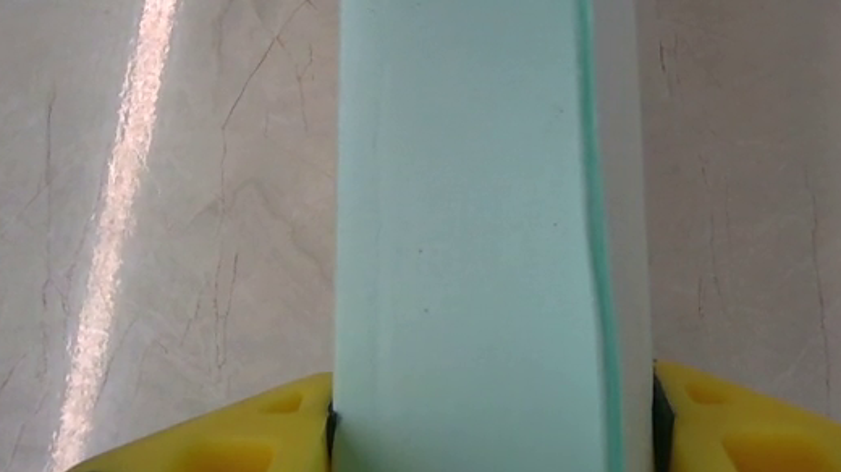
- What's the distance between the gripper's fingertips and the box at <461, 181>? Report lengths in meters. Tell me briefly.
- Looks like 0.037 meters.
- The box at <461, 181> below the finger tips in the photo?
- No.
